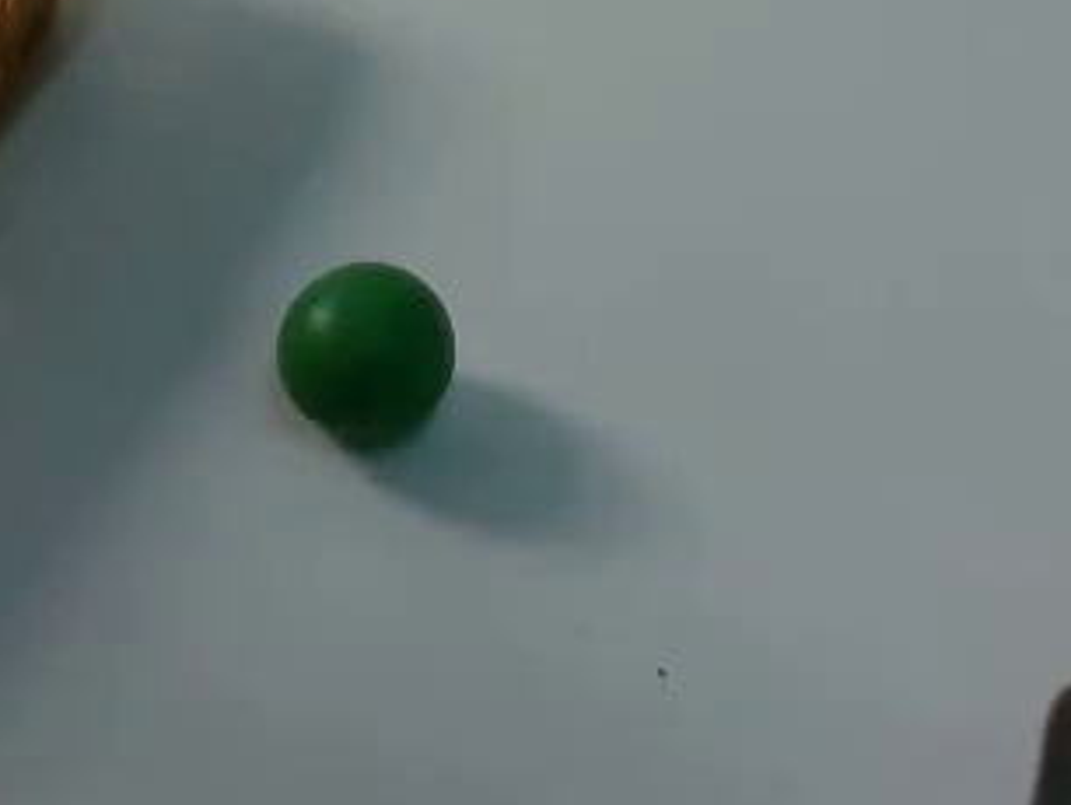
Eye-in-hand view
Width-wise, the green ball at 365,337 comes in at 43 mm.
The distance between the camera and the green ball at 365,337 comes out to 516 mm.
